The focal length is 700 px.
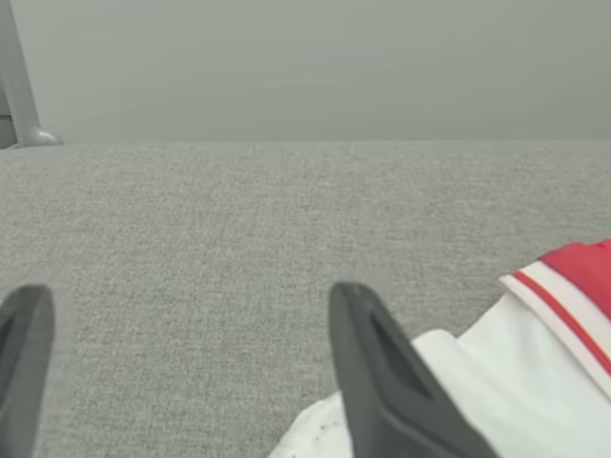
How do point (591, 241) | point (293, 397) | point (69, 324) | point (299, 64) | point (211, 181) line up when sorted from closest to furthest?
point (293, 397), point (69, 324), point (591, 241), point (211, 181), point (299, 64)

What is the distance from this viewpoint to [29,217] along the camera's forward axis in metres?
0.323

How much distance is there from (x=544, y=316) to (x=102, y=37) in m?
0.488

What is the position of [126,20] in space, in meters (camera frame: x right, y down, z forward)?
(-0.155, -0.183, 0.599)

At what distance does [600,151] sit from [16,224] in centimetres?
29.1

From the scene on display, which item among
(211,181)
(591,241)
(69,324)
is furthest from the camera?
(211,181)

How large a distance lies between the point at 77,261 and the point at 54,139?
0.426 metres

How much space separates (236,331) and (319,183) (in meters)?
0.117

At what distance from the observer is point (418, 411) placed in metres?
0.082

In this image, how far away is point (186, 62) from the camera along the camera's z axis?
61.6 centimetres

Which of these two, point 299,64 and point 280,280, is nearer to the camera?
point 280,280

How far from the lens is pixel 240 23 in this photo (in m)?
0.593

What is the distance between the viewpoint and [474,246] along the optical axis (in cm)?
29.7

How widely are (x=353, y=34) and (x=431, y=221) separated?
1.054 ft

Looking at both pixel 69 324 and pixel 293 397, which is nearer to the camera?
pixel 293 397

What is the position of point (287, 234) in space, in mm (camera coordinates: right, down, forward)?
(-8, 2, 302)

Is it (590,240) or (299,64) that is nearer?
(590,240)

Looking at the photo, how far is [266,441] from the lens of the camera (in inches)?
8.33

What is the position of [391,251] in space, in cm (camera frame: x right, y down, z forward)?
(3.4, 0.9, 29.3)

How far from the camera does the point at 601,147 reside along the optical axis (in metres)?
0.387

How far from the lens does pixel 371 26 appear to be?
1.931 feet

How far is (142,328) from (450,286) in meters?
0.115

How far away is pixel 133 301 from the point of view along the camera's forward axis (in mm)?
265
